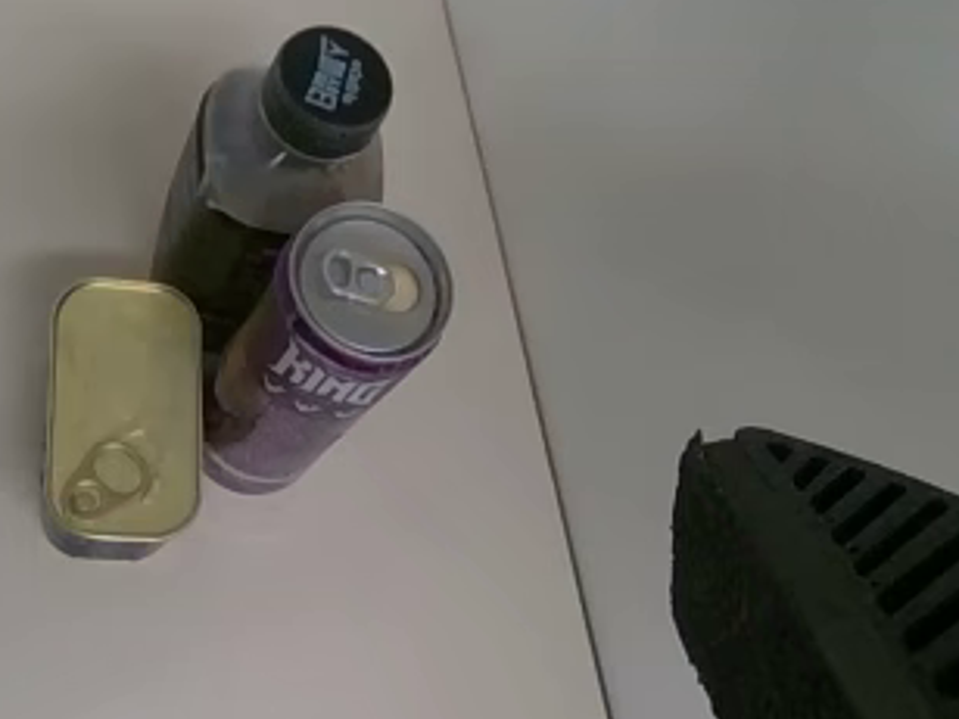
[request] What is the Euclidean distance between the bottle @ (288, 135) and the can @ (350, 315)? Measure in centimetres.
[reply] 6.4 centimetres
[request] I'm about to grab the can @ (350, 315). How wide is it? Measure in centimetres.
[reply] 4.9 centimetres
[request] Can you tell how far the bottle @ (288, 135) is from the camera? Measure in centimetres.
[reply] 39.1 centimetres
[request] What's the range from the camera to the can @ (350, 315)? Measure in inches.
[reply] 14.8 inches
